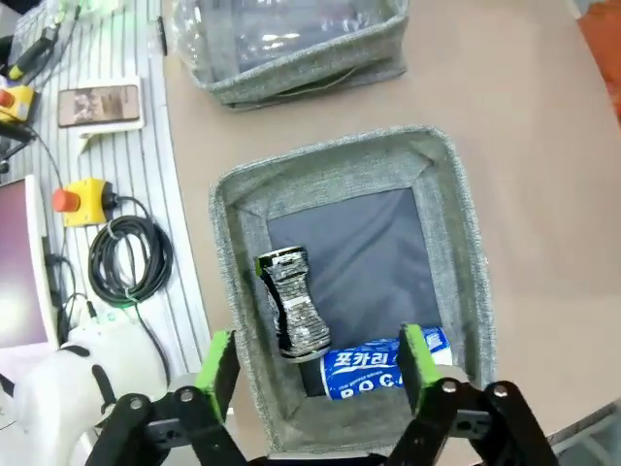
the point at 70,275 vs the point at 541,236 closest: the point at 541,236
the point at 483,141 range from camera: 35.4 cm
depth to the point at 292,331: 33.4 cm
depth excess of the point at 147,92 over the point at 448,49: 18.9 cm
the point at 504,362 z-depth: 34.9 cm
